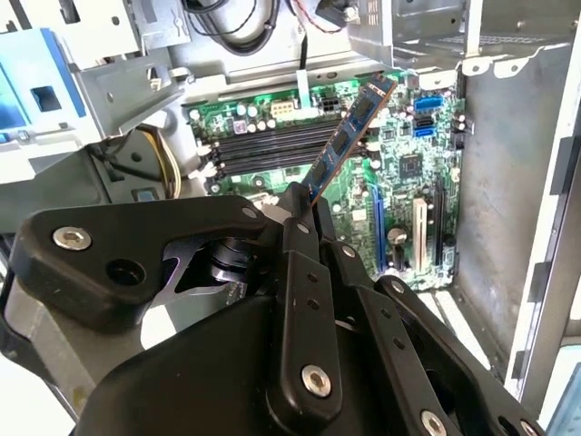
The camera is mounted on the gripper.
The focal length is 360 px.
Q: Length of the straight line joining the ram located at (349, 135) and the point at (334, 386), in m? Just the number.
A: 0.105
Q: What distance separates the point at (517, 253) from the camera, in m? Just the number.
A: 0.274
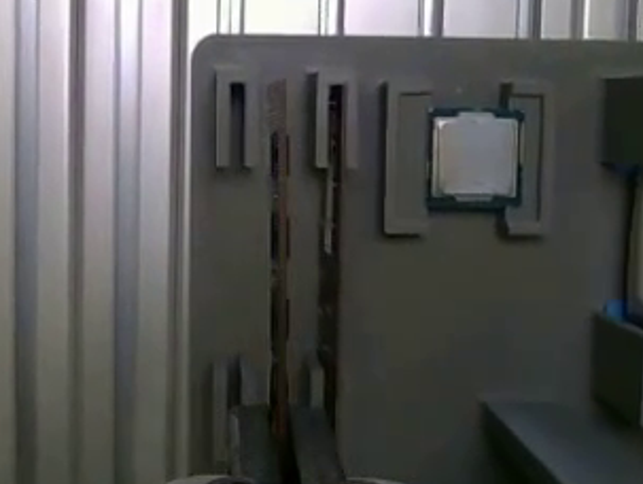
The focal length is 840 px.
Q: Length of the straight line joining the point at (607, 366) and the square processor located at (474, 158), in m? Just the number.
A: 0.096
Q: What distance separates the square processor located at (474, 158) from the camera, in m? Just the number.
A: 0.320
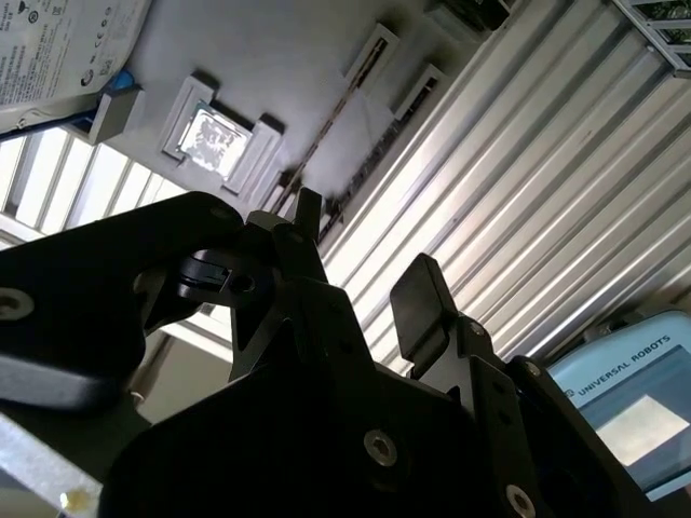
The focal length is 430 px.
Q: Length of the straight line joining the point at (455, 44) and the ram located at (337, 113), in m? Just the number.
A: 0.081
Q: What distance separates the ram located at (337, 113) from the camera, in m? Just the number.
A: 0.272
